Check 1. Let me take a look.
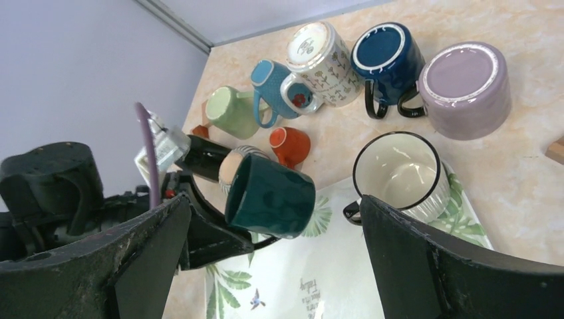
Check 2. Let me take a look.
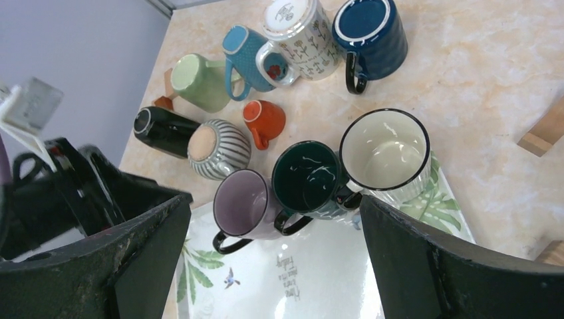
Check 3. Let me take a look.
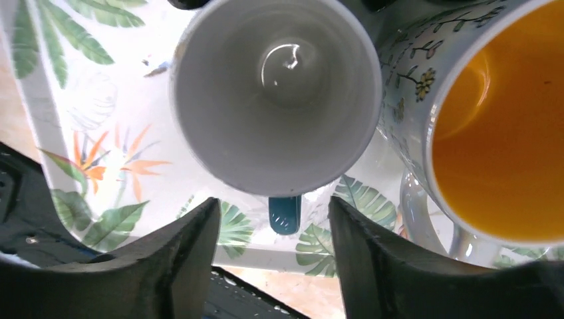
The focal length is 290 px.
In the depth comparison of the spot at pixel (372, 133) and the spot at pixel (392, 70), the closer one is the spot at pixel (372, 133).
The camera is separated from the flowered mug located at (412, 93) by 4 inches.
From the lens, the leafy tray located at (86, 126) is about 9 inches away.
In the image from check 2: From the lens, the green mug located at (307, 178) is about 16 inches away.
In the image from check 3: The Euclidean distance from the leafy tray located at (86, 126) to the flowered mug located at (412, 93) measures 10 inches.
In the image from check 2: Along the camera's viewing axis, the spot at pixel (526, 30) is 14 inches out.
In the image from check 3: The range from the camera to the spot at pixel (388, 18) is 7 inches.
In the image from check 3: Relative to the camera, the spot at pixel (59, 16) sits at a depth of 8 inches.
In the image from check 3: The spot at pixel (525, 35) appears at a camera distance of 5 inches.
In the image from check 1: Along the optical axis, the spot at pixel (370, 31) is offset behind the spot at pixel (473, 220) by 3 inches.
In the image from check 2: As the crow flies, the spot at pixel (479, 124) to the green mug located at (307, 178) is 9 inches.
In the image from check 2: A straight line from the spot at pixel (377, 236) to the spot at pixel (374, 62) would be 13 inches long.
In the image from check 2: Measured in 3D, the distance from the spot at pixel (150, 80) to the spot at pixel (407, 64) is 24 inches.
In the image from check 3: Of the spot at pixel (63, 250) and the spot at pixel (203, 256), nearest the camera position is the spot at pixel (203, 256).
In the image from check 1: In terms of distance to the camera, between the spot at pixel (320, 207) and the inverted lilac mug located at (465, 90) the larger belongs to the spot at pixel (320, 207).
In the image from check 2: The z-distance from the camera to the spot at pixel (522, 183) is 12 inches.
